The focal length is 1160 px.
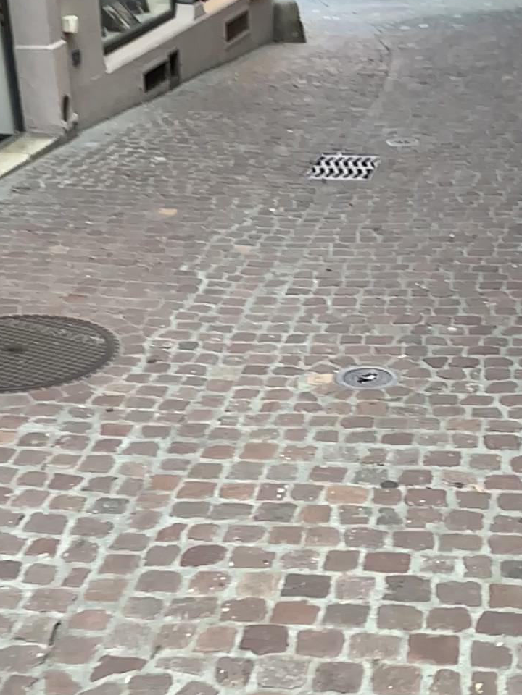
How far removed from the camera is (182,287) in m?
4.83

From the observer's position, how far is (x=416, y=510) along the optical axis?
2.98 metres

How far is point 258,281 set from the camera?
4874mm

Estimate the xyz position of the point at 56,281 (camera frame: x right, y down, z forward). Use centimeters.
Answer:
(-86, -28, 487)

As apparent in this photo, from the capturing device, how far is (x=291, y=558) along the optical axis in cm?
280

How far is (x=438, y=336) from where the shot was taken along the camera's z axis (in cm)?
417

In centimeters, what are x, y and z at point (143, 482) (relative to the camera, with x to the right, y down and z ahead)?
(-33, 38, 321)

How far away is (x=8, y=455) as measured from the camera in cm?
338

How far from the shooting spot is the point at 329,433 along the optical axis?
345 cm

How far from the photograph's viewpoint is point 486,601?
256 cm

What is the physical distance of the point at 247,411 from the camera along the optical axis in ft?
11.9
